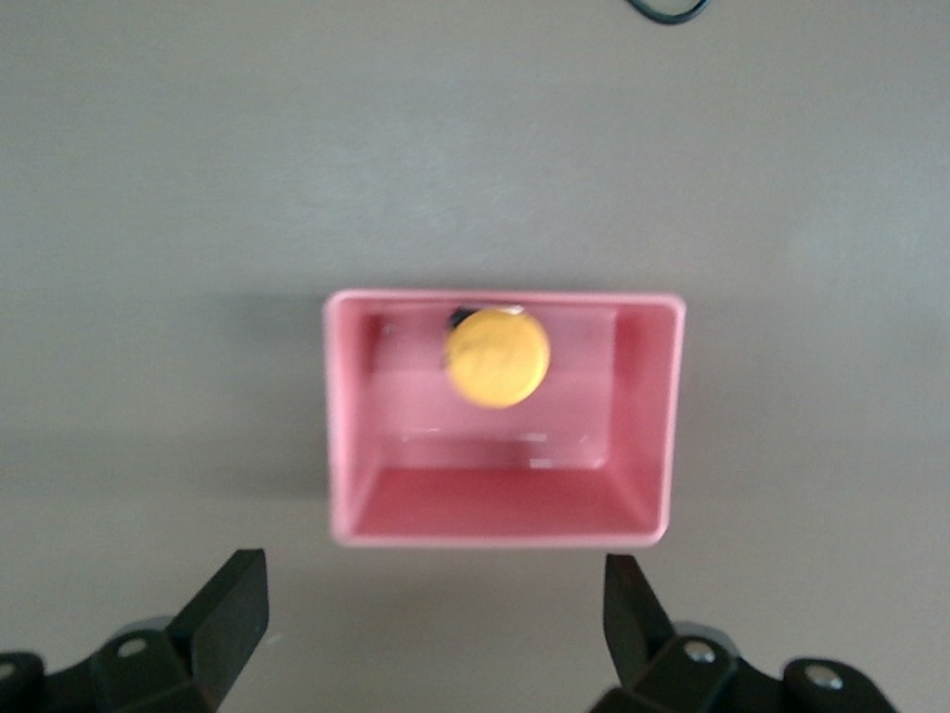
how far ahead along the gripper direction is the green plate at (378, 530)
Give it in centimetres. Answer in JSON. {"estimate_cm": null}
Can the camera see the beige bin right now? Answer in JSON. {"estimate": false}
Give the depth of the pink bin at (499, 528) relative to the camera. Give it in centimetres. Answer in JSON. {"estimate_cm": 25.9}
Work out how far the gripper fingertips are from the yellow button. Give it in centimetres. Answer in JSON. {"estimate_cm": 8.7}
